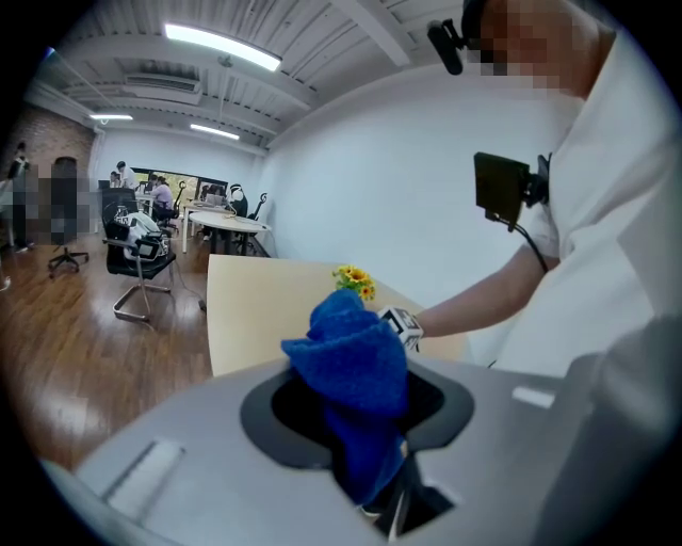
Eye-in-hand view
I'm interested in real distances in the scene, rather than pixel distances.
dist the point at x=234, y=171 to the point at x=241, y=363: 533.6 cm.
the point at x=241, y=363 distance from lens: 27.2 cm.
distance from camera to the point at x=391, y=192: 106.7 cm.
range delta the point at x=234, y=171 minus the point at x=412, y=217: 266.0 cm.
sensor-to-point at x=373, y=236 distance: 119.6 cm.
the point at x=253, y=175 depth from viewpoint: 387.6 cm.
the point at x=331, y=219 z distance from camera: 154.8 cm.
